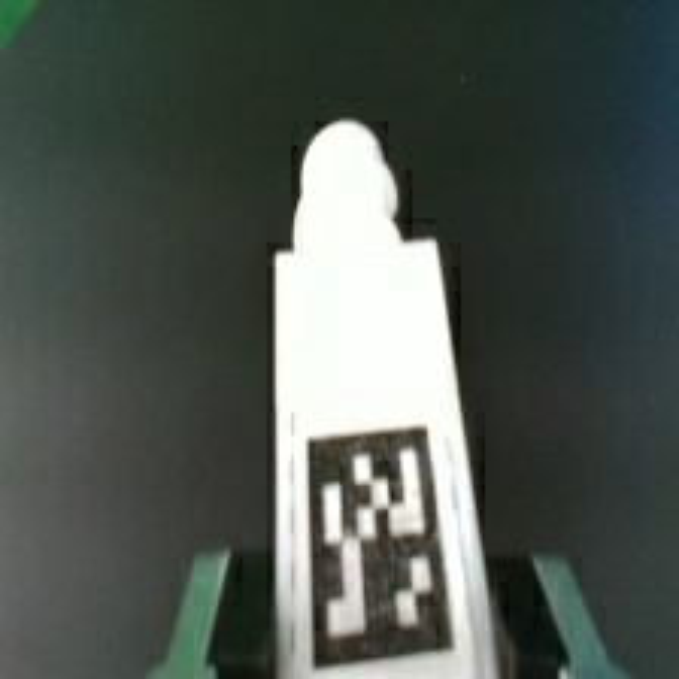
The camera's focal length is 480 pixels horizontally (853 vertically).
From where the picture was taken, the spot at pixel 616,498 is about 10.7 centimeters away.
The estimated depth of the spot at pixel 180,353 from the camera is 12.3 centimeters.
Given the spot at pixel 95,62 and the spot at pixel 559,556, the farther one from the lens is the spot at pixel 95,62.
